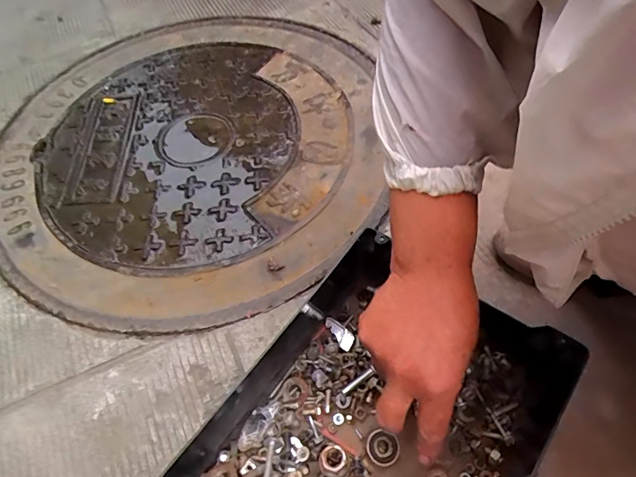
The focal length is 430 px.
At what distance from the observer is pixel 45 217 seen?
55.7 centimetres

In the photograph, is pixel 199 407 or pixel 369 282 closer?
pixel 199 407

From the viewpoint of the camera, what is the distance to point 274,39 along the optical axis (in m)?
0.733

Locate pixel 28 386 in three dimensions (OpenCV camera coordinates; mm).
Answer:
(-293, 150, 440)

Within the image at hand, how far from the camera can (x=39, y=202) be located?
0.575 metres

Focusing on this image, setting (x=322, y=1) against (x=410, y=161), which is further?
(x=322, y=1)

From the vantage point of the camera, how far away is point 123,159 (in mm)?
614

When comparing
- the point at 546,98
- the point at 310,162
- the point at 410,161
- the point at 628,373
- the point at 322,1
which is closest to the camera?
the point at 546,98

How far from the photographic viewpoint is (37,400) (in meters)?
0.432

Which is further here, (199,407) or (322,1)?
(322,1)

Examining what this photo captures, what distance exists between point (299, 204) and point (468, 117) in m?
0.298

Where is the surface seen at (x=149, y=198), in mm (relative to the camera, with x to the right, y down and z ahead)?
(-219, -52, 567)

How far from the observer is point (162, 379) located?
437 mm

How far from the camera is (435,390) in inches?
11.51

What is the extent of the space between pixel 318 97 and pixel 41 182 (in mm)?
407

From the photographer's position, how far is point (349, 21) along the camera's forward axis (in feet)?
2.476

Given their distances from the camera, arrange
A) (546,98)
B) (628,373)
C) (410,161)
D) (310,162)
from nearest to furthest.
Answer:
(546,98) → (410,161) → (628,373) → (310,162)

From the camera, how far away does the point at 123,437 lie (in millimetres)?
410

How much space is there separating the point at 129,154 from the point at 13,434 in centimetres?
36.6

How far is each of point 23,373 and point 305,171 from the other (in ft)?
1.281

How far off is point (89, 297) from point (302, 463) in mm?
303

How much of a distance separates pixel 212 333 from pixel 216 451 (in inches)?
4.75

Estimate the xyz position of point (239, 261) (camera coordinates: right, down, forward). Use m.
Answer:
(-0.093, 0.027, 0.513)
